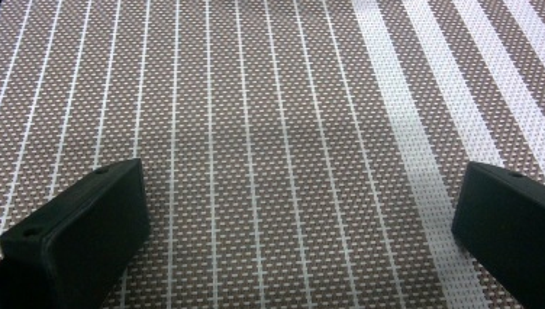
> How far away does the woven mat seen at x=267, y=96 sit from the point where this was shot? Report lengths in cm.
11.6
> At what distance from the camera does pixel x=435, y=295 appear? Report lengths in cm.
8.6
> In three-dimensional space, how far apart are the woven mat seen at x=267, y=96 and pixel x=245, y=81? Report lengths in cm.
1.1
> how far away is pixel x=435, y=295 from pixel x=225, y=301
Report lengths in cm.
5.8
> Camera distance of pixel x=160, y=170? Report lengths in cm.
10.2
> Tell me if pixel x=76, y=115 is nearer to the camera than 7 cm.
no
